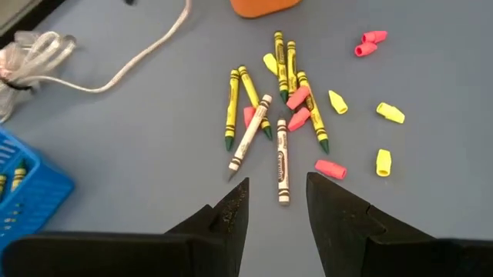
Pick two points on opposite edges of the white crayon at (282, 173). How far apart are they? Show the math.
True span ≈ 7.9 cm
Edge pixels: (281, 119), (284, 204)
Span in the image = √((284 − 281)² + (204 − 119)²) = 85 px
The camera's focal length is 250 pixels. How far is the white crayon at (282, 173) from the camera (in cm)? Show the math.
Depth = focal length × true span / span in the image = 250 × 7.9 / 85 = 23.2 cm
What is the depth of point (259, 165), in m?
0.232
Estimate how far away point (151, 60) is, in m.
0.298
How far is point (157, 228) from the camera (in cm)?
22.4
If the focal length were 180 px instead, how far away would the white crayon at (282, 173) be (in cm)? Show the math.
Depth = focal length × true span / span in the image = 180 × 7.9 / 85 = 16.7 cm
